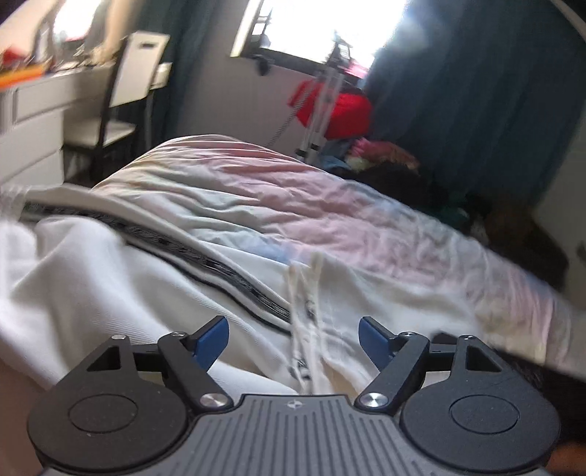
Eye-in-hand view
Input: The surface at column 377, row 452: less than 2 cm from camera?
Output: no
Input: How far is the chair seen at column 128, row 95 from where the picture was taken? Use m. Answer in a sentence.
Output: The chair seen at column 128, row 95 is at a depth of 0.98 m.
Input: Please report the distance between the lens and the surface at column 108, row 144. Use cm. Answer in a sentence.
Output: The distance between the lens and the surface at column 108, row 144 is 102 cm.
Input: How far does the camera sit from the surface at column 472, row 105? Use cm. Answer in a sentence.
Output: In this image, the depth of the surface at column 472, row 105 is roughly 122 cm.
